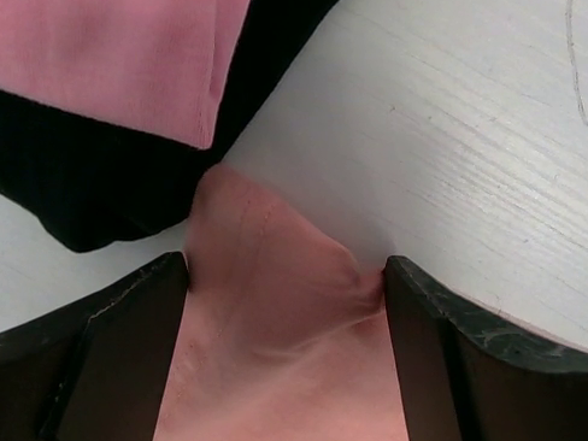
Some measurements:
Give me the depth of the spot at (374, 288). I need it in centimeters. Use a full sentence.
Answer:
The spot at (374, 288) appears at a camera distance of 15.2 cm.
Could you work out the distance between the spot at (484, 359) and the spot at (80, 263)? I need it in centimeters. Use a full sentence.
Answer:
Going straight from the spot at (484, 359) to the spot at (80, 263) covers 13.9 cm.
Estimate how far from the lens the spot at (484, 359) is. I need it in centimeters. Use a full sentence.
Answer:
Seen from the camera, the spot at (484, 359) lies at a depth of 6.9 cm.
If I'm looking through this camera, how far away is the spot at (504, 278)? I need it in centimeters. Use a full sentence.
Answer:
The distance from the camera to the spot at (504, 278) is 15.0 cm.
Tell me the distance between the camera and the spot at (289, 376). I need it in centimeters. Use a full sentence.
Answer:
The spot at (289, 376) has a depth from the camera of 16.9 cm.
